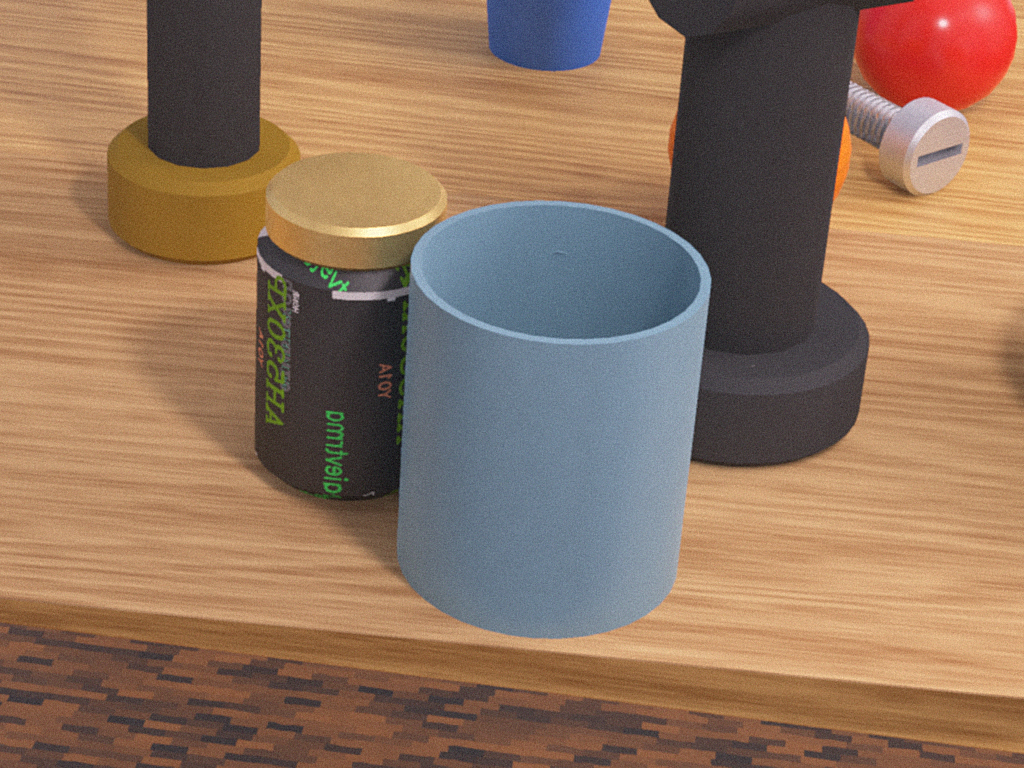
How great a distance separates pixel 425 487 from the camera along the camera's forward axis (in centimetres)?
77.5

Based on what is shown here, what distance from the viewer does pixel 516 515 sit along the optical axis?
758 millimetres

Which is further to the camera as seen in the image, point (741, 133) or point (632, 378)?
point (741, 133)

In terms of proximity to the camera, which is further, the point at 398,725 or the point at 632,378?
the point at 398,725

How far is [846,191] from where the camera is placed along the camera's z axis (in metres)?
1.060

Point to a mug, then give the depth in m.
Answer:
(547, 424), 0.741 m

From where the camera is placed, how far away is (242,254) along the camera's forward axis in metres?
0.968

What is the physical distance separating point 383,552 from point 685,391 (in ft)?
0.388

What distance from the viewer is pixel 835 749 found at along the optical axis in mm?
1926

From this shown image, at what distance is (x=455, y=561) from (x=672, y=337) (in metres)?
0.099

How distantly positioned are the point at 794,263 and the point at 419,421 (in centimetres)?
15.6

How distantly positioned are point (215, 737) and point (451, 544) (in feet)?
3.789

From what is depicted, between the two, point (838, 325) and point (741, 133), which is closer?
point (741, 133)

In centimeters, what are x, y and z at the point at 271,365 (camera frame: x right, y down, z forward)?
(-7.7, -0.6, 81.9)

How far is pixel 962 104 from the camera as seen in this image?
1.113 m

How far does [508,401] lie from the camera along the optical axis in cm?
74.0

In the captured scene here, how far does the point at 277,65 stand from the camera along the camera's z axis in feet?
3.715

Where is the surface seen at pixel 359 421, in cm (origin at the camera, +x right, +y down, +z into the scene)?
(-4.8, 1.2, 81.6)
